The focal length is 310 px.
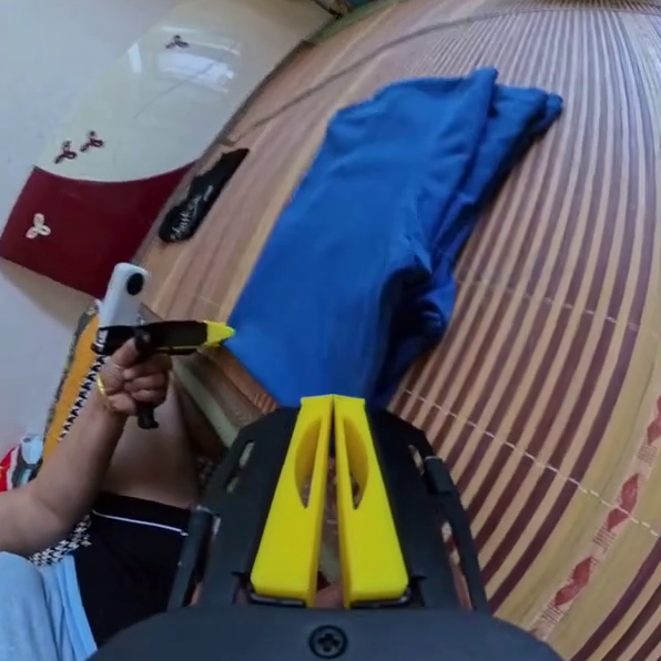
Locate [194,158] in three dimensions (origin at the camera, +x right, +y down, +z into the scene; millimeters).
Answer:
(-637, -864, 1351)

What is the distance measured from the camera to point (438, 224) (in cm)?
24.0

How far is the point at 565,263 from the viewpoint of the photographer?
0.181m

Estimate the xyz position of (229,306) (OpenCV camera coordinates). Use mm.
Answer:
(-161, -42, 490)

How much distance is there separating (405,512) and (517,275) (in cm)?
20.0

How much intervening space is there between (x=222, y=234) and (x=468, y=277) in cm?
60.3

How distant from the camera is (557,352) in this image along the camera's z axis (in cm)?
16.3

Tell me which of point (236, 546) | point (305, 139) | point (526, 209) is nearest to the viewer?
point (236, 546)

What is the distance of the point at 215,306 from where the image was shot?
538 mm

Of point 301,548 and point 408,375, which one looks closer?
point 301,548

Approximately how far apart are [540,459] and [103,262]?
1658mm

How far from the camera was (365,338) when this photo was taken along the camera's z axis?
0.202 meters

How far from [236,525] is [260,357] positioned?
0.825 feet

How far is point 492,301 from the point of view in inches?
8.30

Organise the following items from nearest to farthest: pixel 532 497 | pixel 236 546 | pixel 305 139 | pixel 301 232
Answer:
1. pixel 236 546
2. pixel 532 497
3. pixel 301 232
4. pixel 305 139

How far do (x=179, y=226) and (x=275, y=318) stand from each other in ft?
3.458

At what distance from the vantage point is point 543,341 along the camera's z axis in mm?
172

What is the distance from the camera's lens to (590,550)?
9.7 cm

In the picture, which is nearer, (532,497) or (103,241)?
(532,497)

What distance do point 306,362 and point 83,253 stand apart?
1492 mm

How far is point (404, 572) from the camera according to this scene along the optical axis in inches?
2.02

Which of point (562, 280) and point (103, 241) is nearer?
point (562, 280)

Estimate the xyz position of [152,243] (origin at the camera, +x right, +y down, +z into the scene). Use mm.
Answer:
(-822, -445, 1334)
